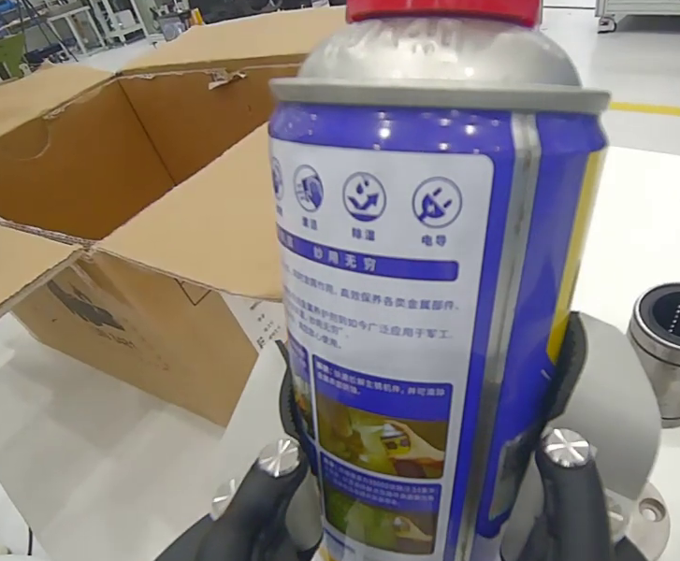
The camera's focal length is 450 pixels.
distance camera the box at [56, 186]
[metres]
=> 0.479 m
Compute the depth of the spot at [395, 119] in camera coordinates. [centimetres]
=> 6.8 cm
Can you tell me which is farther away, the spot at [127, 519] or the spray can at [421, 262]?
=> the spot at [127, 519]
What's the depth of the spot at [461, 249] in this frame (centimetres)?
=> 7.0 cm
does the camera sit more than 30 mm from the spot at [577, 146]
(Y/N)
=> Y
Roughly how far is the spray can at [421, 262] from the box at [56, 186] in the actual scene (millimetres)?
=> 505 mm
